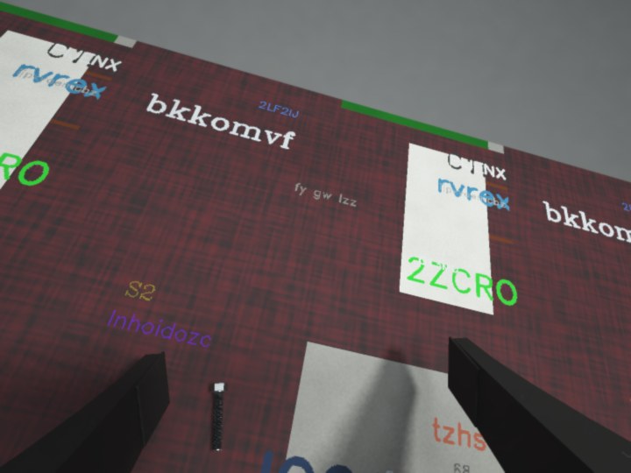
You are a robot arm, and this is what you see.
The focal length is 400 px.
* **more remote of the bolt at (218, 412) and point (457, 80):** Point (457, 80).
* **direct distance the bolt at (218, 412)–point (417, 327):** 0.08 metres.
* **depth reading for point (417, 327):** 0.15 metres.
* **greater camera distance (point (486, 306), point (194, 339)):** Point (486, 306).
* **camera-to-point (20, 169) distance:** 0.15 metres.
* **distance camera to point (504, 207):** 0.19 metres.
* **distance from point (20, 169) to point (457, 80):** 1.45 metres.
